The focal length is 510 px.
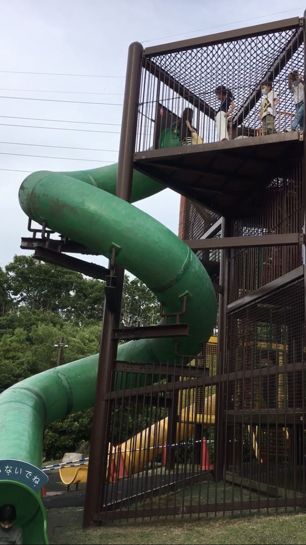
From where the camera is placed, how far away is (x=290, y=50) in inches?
392

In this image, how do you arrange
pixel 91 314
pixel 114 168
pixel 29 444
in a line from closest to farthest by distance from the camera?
pixel 29 444 → pixel 114 168 → pixel 91 314

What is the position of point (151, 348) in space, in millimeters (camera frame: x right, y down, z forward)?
(-20, 1495, 10062)

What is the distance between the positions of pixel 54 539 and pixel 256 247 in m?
7.18

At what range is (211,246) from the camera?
9805 millimetres

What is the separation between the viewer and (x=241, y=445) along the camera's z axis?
22.8 feet

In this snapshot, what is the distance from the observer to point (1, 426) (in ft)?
23.9

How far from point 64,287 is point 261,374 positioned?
1846 inches

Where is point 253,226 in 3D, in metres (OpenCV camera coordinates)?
(2.35, -1.09, 12.01)

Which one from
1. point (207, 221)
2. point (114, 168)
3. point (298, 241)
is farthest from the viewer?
point (207, 221)

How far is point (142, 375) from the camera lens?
33.2 ft

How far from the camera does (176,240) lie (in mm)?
8562

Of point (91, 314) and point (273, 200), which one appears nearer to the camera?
point (273, 200)

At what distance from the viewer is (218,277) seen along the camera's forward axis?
14.7m

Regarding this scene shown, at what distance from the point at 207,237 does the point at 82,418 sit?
1164 cm

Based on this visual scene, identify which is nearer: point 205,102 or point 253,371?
point 253,371

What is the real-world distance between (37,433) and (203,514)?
2.67 meters

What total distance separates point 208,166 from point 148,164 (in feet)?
4.58

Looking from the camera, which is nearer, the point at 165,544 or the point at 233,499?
the point at 165,544

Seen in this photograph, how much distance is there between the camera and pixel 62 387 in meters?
9.66

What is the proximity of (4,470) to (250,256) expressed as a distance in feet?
25.4

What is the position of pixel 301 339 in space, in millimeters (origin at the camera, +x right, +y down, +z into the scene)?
(2552, 1155, 8812)

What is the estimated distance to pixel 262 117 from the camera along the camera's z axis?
400 inches
